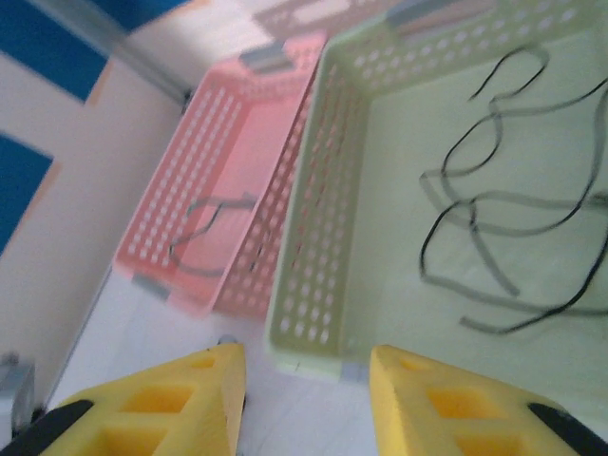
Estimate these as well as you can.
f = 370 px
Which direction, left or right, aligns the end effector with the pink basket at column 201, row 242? left
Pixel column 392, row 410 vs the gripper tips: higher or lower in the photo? lower
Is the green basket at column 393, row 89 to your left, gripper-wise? no
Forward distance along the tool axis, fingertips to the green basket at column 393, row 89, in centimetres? 32.9
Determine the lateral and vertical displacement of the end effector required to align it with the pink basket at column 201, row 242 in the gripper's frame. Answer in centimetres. left 13.3, down 16.0
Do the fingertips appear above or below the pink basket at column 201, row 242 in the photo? below
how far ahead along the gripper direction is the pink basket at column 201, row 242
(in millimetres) 349
